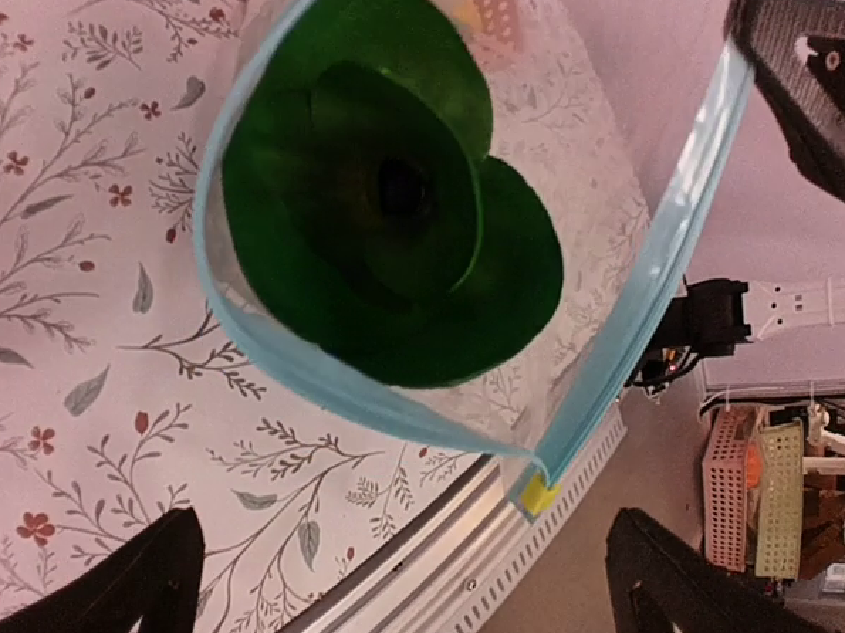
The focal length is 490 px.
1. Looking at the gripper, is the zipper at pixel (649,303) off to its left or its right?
right
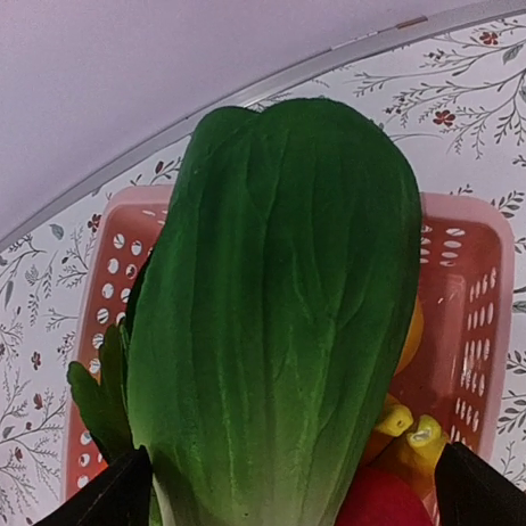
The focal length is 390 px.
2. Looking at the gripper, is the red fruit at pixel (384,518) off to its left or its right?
right
